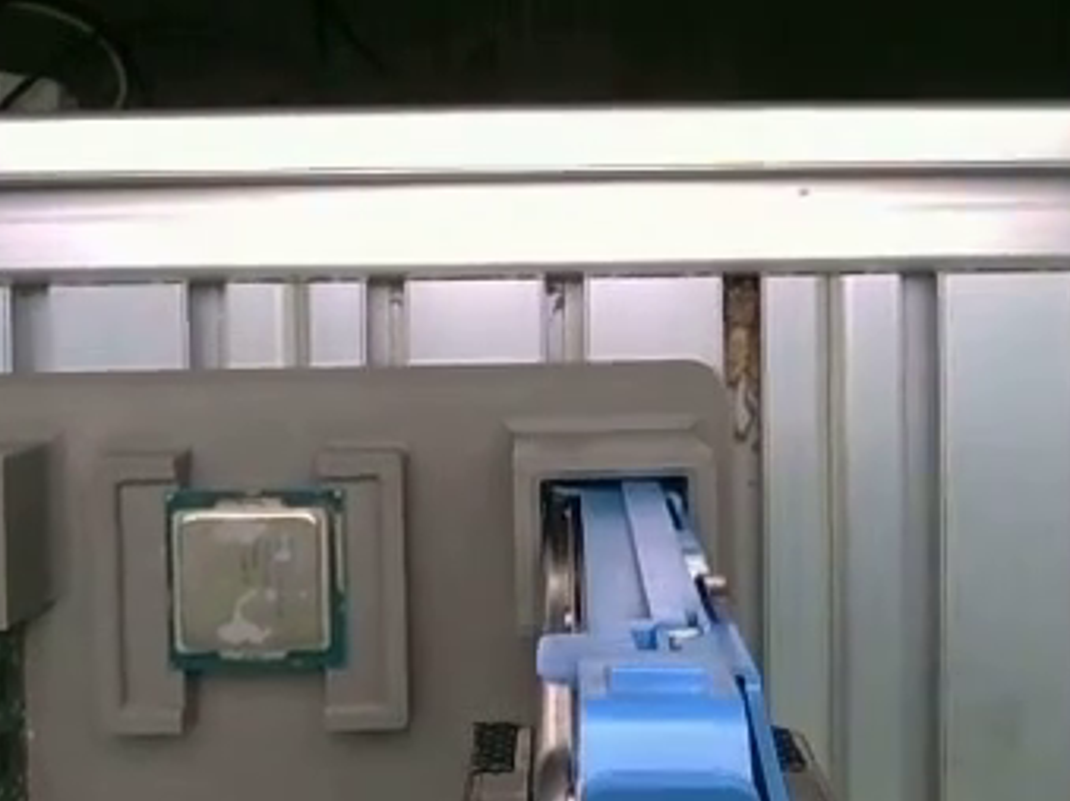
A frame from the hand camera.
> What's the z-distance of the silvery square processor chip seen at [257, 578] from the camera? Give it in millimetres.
259
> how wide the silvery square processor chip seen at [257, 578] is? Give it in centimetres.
3.5
